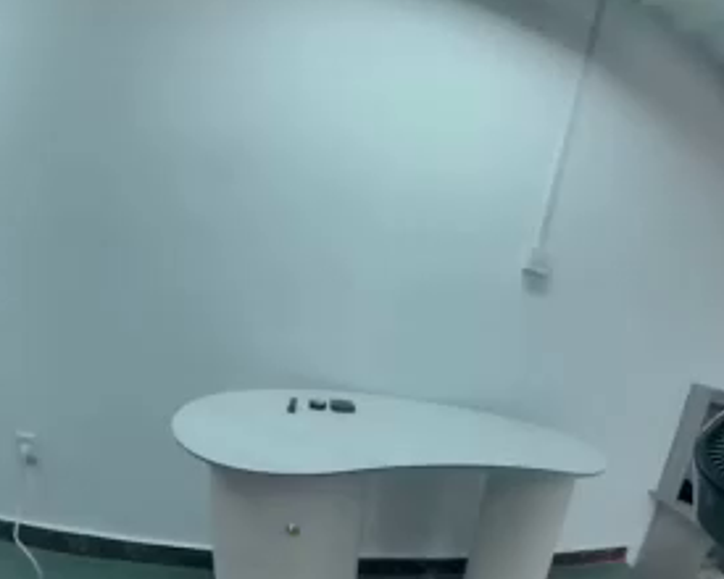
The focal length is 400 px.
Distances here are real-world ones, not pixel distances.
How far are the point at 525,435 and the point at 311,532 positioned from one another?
738mm

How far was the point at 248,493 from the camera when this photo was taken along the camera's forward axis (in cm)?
79.7

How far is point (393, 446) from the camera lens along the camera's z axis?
0.936 meters

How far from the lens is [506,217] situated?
4.617 feet

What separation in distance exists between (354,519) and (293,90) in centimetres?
130.5

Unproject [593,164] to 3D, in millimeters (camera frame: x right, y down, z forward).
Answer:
(845, -544, 1416)

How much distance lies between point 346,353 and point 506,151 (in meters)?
0.909

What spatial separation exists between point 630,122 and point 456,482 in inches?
65.07

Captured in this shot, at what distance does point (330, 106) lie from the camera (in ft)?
4.557

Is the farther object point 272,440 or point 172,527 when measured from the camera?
point 172,527

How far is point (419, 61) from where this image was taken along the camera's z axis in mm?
1398

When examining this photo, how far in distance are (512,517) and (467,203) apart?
106.3 cm

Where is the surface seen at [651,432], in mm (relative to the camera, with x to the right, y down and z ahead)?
(1329, 624, 1433)

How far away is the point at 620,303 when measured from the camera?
142.3 centimetres

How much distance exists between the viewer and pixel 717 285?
56.75 inches

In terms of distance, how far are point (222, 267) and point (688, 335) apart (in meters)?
1.937

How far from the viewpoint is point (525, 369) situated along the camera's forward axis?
1.410 m

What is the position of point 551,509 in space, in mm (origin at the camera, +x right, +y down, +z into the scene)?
(530, 643, 955)

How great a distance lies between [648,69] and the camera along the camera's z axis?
1.422 m

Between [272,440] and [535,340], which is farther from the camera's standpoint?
[535,340]

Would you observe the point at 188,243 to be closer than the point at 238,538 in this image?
No
